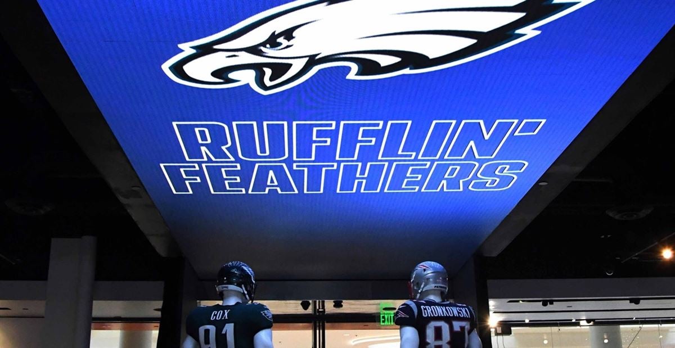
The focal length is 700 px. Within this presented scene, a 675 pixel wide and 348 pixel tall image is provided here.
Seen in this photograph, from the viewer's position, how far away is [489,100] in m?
5.39

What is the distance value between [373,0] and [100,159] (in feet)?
10.5

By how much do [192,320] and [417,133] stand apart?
251cm

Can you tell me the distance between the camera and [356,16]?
441 centimetres

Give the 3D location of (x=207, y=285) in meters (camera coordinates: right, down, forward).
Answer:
(-1.99, 1.72, 10.69)

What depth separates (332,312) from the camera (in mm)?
12906

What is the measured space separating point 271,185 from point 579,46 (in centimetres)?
331

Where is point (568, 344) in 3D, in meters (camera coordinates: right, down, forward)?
(5.30, 3.92, 15.96)

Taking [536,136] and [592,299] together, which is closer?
[536,136]

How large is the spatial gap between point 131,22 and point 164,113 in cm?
124

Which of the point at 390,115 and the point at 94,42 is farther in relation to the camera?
the point at 390,115

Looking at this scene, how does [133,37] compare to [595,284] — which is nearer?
[133,37]

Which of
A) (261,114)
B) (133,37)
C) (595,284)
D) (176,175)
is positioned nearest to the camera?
(133,37)

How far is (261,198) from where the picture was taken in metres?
7.23

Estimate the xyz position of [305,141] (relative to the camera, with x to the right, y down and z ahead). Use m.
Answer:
(-0.27, -0.28, 6.00)

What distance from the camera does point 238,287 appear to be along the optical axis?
177 inches

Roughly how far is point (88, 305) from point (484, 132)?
23.0 ft

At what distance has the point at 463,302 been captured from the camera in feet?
32.9

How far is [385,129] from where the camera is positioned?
5793 mm

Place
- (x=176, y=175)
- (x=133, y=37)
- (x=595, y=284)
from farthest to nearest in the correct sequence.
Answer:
(x=595, y=284)
(x=176, y=175)
(x=133, y=37)

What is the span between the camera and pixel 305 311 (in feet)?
41.4

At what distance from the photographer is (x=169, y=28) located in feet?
14.5

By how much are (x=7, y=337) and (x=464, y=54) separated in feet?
43.1
